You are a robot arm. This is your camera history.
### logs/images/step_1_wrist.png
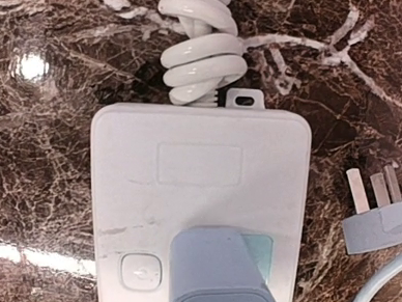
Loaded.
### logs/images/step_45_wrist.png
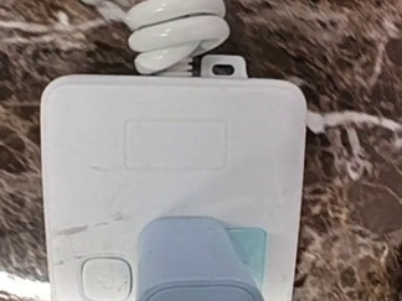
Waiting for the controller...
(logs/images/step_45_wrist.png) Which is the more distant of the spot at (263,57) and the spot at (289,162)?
spot at (263,57)
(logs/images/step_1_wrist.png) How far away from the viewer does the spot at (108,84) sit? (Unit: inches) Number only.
5.8
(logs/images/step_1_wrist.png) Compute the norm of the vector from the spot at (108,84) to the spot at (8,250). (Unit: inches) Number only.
3.9
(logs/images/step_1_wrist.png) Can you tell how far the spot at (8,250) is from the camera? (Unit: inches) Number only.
6.2
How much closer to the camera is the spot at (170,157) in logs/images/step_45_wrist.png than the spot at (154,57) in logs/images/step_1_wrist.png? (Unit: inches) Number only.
1.0
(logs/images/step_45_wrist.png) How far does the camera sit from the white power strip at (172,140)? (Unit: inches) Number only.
4.7
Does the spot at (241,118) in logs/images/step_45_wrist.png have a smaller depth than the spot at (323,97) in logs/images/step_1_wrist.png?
yes
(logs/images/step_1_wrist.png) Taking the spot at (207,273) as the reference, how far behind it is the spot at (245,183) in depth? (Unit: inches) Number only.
1.3
